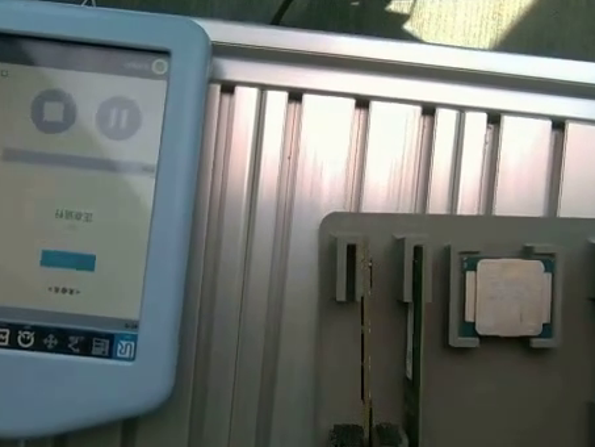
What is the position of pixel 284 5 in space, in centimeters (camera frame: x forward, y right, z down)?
(112.2, -2.6, -45.3)

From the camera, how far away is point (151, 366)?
0.26 meters

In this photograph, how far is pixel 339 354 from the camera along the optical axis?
294mm

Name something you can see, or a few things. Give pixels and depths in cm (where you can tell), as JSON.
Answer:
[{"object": "blue-framed teach pendant", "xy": [41, 208], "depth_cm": 27.7}, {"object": "square processor", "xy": [511, 297], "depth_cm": 28.1}, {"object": "grey holder", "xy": [565, 405], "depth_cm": 28.7}, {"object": "ram", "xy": [367, 354]}, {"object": "identical twin stick", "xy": [410, 341], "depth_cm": 28.6}]

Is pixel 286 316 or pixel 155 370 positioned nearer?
pixel 155 370

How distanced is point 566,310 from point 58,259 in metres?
0.28

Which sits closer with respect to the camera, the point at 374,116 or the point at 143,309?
the point at 143,309

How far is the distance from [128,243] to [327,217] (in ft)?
0.36

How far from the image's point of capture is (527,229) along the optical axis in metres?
0.30

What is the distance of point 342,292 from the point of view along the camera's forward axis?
28.4 cm

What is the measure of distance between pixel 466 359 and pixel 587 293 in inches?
3.22

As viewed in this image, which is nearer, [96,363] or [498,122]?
[96,363]

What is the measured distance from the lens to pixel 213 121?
31.1 centimetres

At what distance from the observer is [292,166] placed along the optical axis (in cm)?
31.1

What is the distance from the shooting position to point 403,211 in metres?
0.30

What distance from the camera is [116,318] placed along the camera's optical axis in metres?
0.27

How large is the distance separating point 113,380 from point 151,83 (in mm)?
155

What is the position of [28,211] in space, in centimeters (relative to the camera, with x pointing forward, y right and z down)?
(27.7, -14.0, -0.6)
